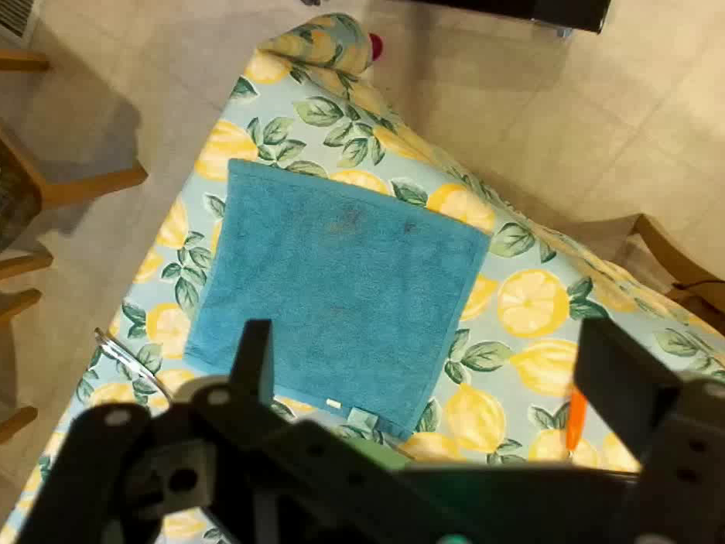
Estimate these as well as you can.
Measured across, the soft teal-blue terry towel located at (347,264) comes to 29.9 cm.
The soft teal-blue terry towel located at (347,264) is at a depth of 65.9 cm.
